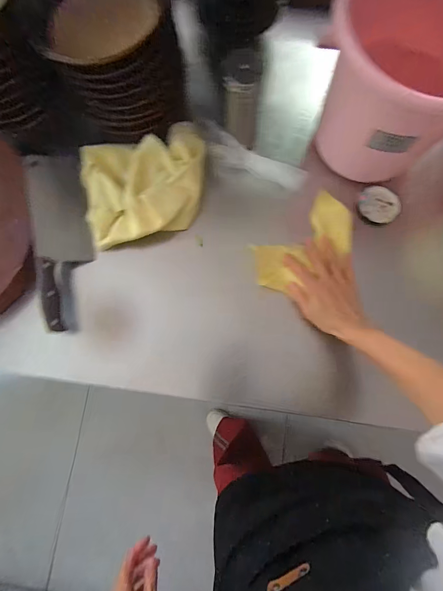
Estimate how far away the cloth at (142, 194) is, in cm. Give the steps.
Endpoints: (81, 184), (206, 152)
True size: about 22.1 cm
Size in the image = sqrt((206 - 81)^2 + (184 - 152)^2) = 129 px
Focal length: about 310 px
Distance from the camera = focal length * true size / size in the image = 310 * 22.1 / 129 = 53.1 cm
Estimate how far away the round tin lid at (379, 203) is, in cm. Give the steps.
Endpoints: (356, 205), (401, 205)
True size: about 7.9 cm
Size in the image = 401 - 356 = 45 px
Distance from the camera = focal length * true size / size in the image = 310 * 7.9 / 45 = 54.4 cm
